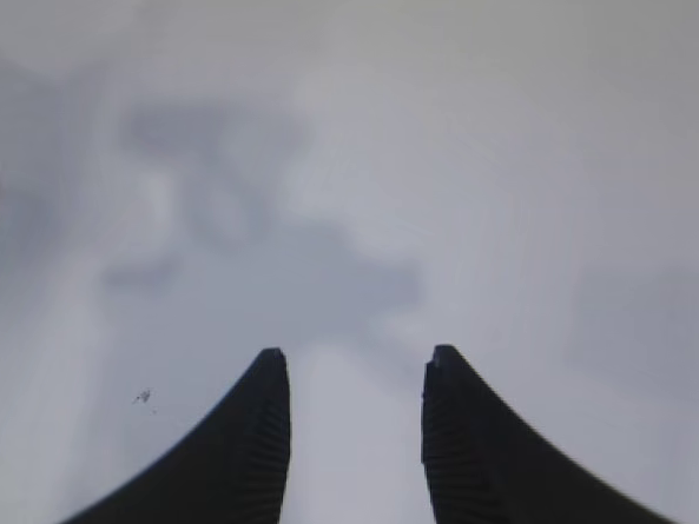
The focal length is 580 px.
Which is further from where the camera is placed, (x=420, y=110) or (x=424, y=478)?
(x=420, y=110)

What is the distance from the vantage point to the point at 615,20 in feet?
1.144

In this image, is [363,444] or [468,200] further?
[468,200]

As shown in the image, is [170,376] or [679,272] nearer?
[170,376]

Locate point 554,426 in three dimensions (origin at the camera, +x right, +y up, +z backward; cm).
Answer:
(10.5, -8.4, -29.8)

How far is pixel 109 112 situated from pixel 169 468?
28.4cm

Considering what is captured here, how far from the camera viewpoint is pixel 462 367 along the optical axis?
106 millimetres

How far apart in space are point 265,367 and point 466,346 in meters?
0.212

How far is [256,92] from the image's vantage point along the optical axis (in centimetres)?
32.5

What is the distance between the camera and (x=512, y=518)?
0.064 meters

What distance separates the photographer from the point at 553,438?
297 millimetres

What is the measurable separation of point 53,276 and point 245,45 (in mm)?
163

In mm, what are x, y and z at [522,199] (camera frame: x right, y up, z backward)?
(97, 35, -321)

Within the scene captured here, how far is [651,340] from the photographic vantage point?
0.309 meters

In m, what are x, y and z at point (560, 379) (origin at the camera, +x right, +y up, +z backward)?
(0.110, -0.061, -0.303)

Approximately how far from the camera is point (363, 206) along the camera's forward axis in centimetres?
31.5

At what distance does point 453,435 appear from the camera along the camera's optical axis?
9.4 centimetres

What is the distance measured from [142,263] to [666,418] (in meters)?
0.283

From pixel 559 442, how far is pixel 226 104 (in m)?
0.252

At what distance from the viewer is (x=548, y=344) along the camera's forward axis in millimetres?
306

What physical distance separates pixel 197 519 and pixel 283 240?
0.810ft
